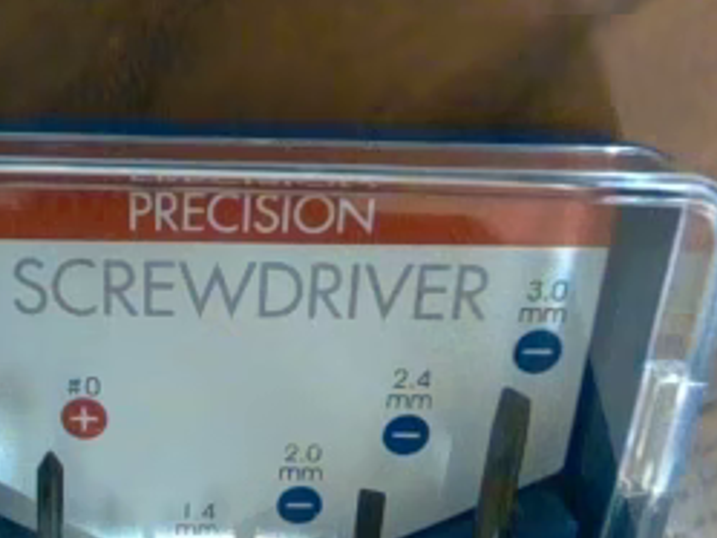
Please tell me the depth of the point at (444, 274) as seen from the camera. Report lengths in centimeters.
7.3 centimeters
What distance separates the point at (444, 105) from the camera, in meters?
0.081 meters
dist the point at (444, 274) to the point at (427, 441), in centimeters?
1.4 centimeters
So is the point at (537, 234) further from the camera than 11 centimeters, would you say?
No
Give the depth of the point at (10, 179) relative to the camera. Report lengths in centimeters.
6.4 centimeters
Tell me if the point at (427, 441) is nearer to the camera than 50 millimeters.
No
